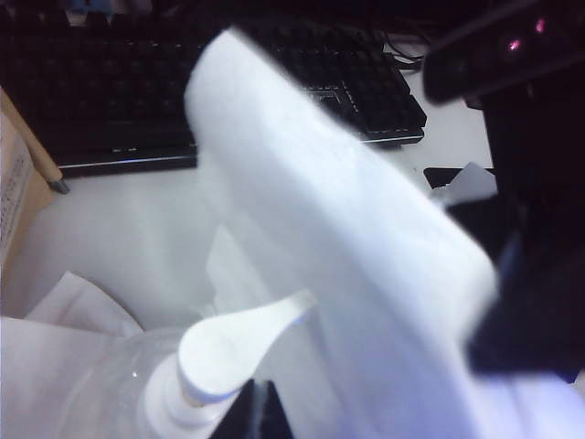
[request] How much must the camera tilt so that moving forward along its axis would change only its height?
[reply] 39 deg
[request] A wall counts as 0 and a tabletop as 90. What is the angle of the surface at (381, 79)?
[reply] 85 deg
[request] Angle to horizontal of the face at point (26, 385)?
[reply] 39 deg
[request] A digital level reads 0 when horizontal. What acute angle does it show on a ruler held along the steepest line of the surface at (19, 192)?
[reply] 83 deg
